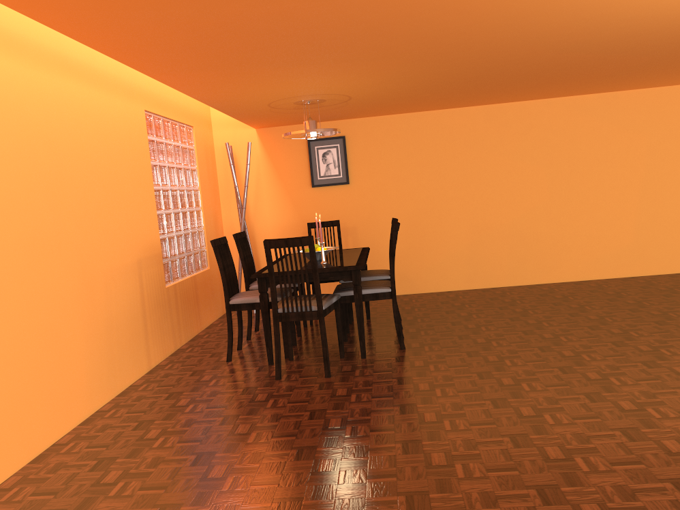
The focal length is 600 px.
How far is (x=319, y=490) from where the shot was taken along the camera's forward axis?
208cm

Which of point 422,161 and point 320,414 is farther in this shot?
point 422,161

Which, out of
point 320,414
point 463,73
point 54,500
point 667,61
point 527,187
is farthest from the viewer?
point 527,187

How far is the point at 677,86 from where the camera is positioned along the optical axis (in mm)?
5474

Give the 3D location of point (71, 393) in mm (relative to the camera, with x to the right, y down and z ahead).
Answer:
(-1309, 672, 2937)

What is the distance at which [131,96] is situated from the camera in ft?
13.0

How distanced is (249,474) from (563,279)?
14.1 ft

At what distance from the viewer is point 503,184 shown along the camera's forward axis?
18.6ft

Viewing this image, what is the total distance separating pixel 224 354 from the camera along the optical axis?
414 cm

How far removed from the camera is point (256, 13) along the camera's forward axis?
2.29 meters

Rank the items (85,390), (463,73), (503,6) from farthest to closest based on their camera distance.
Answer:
(463,73)
(85,390)
(503,6)

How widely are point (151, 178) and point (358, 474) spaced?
2770 millimetres

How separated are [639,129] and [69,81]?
4793 millimetres

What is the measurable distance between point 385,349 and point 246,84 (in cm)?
185

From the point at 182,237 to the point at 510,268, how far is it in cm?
304

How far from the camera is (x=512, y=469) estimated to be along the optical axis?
2.11m

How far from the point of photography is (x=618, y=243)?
18.5ft

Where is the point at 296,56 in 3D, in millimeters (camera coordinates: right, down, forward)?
(-217, -995, 3024)

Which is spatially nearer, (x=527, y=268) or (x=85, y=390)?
(x=85, y=390)

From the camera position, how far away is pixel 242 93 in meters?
3.90

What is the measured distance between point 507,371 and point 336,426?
1.07m

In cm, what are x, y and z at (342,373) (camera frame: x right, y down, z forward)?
(1, 67, 344)

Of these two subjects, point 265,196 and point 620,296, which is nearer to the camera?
point 620,296
